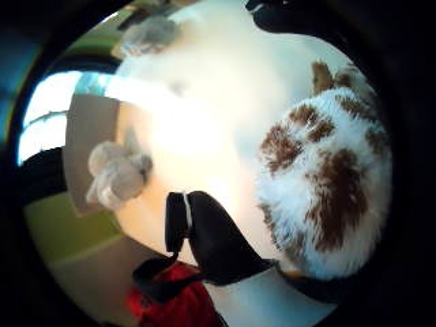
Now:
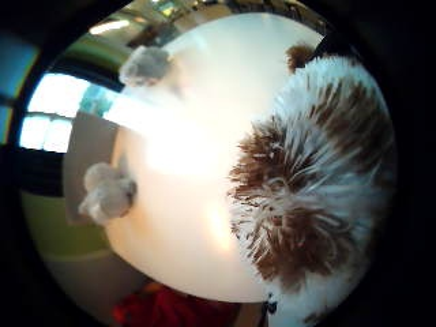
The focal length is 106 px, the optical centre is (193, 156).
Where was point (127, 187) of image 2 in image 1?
[140, 163]
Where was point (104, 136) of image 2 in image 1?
[104, 116]
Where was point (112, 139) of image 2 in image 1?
[114, 118]
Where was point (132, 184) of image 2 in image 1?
[146, 159]
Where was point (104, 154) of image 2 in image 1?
[107, 135]
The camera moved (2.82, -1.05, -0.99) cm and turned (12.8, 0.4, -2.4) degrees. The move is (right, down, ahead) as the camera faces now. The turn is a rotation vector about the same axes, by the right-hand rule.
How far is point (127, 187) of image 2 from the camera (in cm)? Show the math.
In image 1: (140, 163)
Lens distortion: too large to triangulate
Depth ≈ 16.9 cm
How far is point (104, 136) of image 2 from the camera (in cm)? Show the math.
In image 1: (104, 116)
Lens distortion: too large to triangulate
Depth ≈ 27.0 cm
